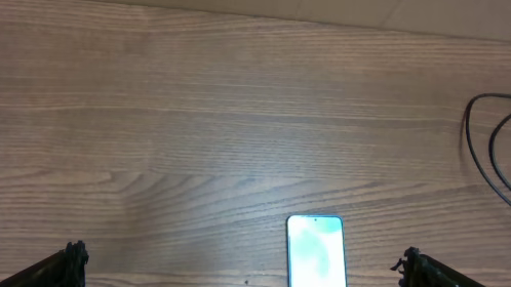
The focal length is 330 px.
Question: Is the phone located at (315, 235) left or right of the gripper, and by how much?
A: 89 millimeters right B: 89 millimeters left
Answer: A

Question: From the tips of the fingers, how far forward along the approach axis is the phone located at (315, 235)?
A: 273 millimeters B: 125 millimeters
Answer: A

